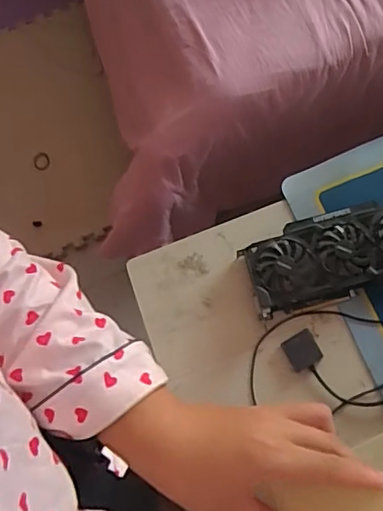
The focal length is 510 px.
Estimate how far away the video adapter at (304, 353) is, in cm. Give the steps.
Edges: (293, 335), (312, 369)
Actual size ~ 5.4 cm
Size in pixels = sqrt((312 - 293)**2 + (369 - 335)**2) = 39 px
Depth = focal length * actual size / size in pixels = 510 * 5.4 / 39 = 70.6 cm
